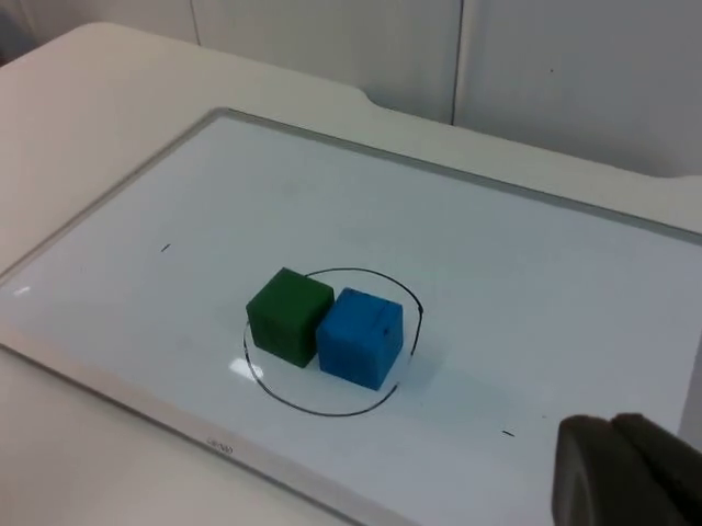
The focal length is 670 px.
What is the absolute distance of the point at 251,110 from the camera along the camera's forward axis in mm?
817

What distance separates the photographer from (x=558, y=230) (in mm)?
626

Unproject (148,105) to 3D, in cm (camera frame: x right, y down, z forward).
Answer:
(-24.9, -21.8, 83.2)

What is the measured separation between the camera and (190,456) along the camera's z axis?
47.4 cm

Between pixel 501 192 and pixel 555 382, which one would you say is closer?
pixel 555 382

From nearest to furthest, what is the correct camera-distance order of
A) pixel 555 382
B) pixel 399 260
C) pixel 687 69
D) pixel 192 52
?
pixel 555 382, pixel 399 260, pixel 687 69, pixel 192 52

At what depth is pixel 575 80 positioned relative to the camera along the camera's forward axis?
70.9 centimetres

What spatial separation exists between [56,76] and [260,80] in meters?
0.276

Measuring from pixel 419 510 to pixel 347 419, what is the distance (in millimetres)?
84

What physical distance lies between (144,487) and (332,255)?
0.258m

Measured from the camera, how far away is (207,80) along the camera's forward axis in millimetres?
873

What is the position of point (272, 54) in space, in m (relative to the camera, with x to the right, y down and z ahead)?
(-0.101, -0.300, 0.884)

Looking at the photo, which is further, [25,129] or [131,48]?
[131,48]

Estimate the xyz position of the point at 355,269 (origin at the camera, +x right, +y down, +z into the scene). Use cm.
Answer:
(0.6, -1.2, 59.9)

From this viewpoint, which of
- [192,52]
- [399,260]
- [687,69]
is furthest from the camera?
[192,52]

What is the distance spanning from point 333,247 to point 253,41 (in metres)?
0.403

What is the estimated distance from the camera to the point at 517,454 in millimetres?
459

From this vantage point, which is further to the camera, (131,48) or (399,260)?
(131,48)

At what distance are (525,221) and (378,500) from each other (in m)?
0.318

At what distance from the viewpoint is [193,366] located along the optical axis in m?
0.527

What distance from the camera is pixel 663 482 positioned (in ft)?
0.309

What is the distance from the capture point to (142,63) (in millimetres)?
916

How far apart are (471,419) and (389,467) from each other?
7.1 centimetres
